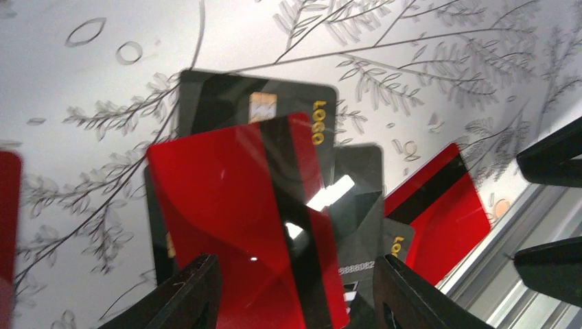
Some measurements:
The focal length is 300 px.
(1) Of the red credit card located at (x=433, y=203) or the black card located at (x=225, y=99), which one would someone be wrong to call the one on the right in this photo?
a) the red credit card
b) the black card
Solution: b) the black card
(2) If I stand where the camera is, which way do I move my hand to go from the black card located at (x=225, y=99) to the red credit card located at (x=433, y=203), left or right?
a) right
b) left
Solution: a) right
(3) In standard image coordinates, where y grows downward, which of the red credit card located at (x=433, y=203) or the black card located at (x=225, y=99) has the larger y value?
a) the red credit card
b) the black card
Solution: a) the red credit card
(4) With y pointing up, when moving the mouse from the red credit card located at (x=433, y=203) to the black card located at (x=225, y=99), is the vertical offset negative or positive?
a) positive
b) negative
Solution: a) positive
